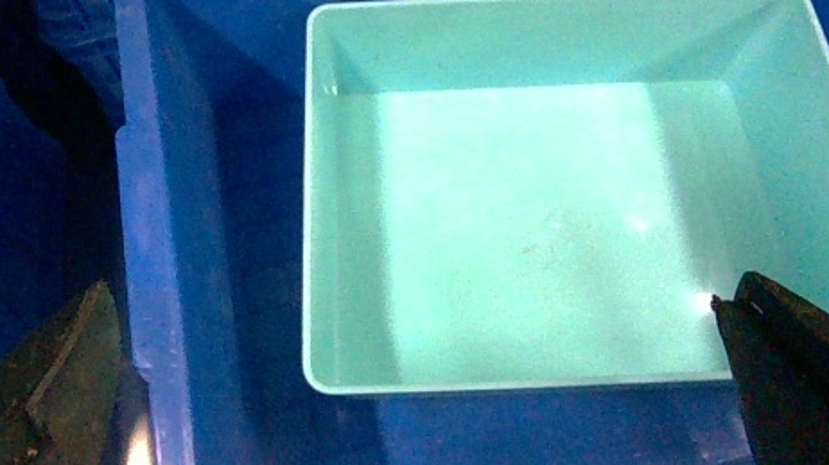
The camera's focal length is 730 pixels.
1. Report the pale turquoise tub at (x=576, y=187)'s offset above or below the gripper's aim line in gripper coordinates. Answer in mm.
Down: 214 millimeters
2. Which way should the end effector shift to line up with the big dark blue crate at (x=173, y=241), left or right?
Left
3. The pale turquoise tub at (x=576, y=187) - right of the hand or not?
Yep
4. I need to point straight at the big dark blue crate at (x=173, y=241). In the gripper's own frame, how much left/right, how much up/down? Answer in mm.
Left: 93 millimeters, down: 136 millimeters
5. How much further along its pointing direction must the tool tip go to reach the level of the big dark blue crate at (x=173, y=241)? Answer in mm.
Approx. 191 millimeters
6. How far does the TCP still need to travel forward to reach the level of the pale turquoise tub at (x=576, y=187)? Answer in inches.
Approx. 13.8 inches
